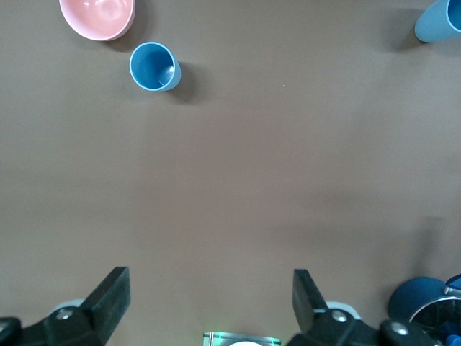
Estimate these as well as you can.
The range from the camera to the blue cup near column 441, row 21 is 18.4 inches.
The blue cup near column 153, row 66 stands 3.9 inches high.
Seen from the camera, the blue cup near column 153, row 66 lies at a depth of 21.6 inches.
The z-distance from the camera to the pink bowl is 21.4 inches.
